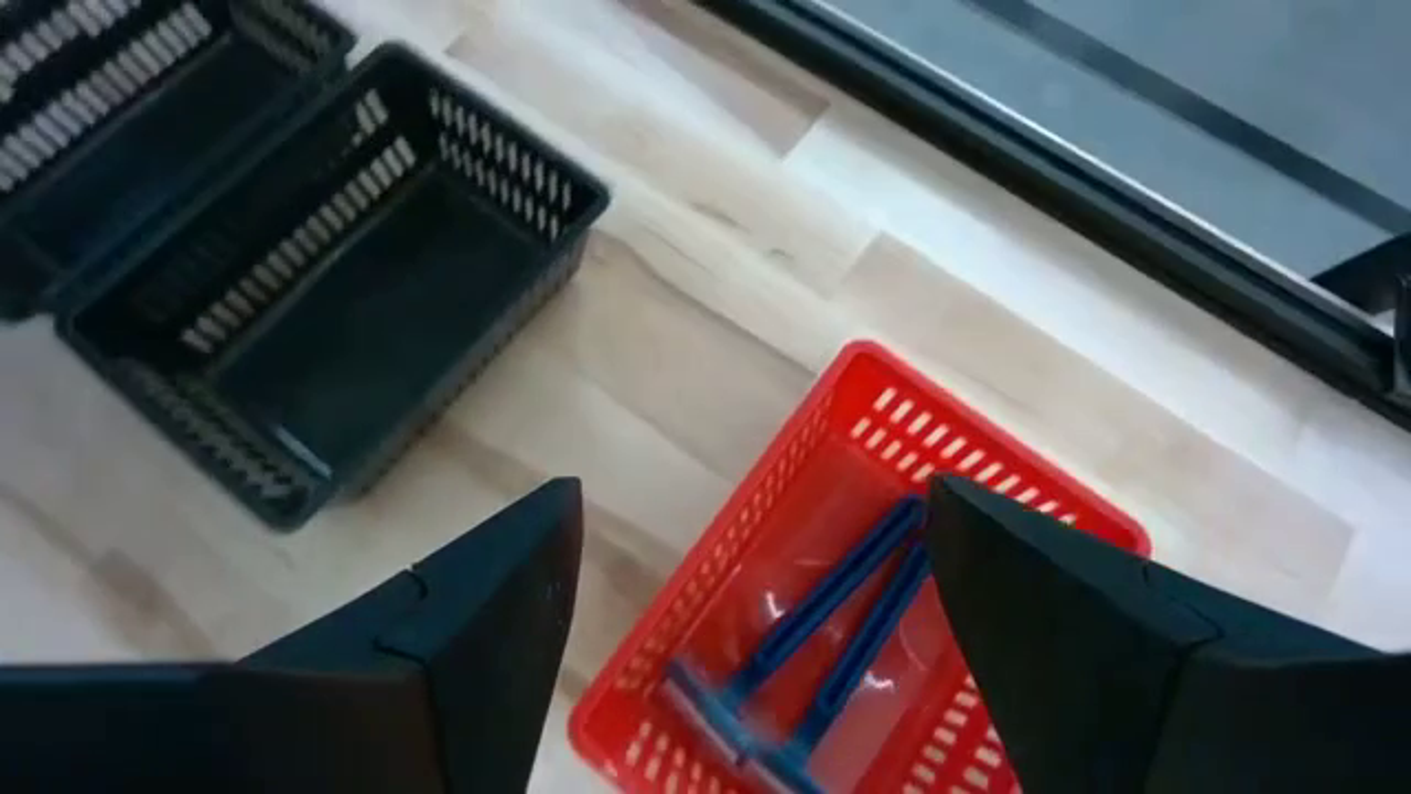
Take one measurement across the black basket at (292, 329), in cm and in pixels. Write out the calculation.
Actual span ≈ 15.4 cm
Opposite edges: (180, 442), (496, 112)
Span in the image = √((496 − 180)² + (442 − 112)²) = 457 px
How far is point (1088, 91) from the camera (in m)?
1.113
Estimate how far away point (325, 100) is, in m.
0.265
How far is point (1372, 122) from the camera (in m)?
1.108
